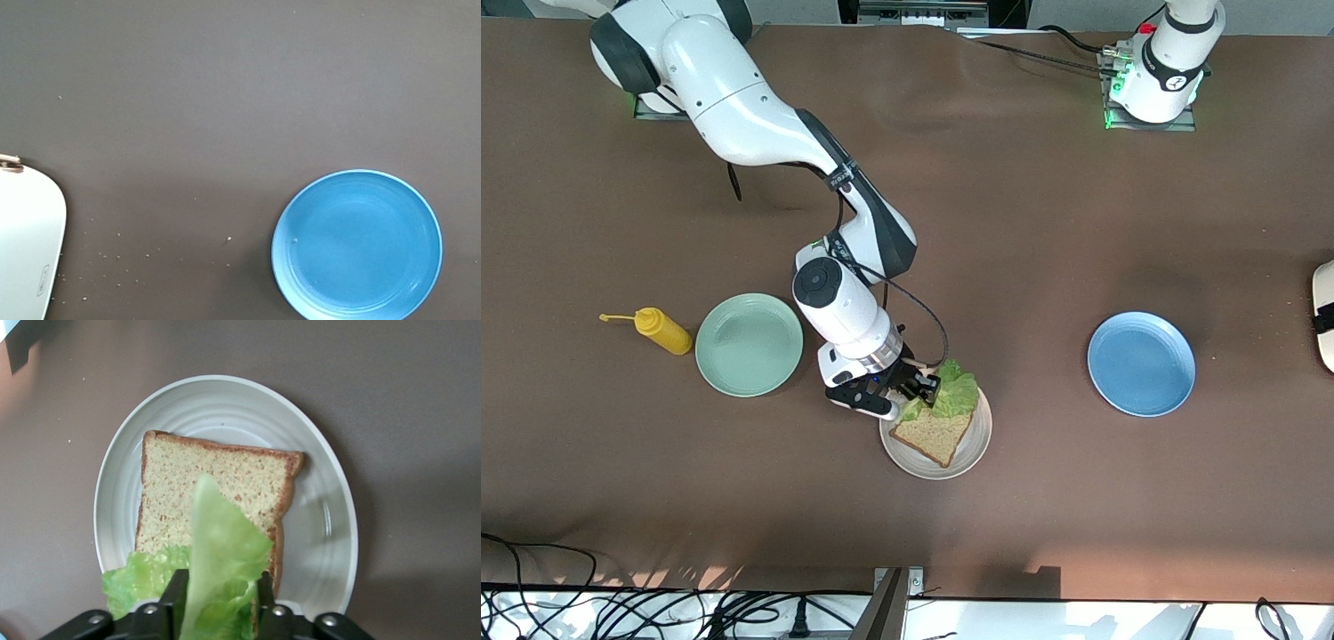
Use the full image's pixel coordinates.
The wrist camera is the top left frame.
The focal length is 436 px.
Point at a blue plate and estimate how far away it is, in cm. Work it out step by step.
Position in the image: (358, 249)
Edge pixels: (271, 251), (442, 251)
Size in the image = 442 - 271 = 171 px
True size ~ 20.0 cm
Distance from the camera = focal length * true size / size in the image = 436 * 20.0 / 171 = 51.0 cm
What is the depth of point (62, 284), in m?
0.541
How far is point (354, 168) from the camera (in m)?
0.518
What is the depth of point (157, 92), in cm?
50.3
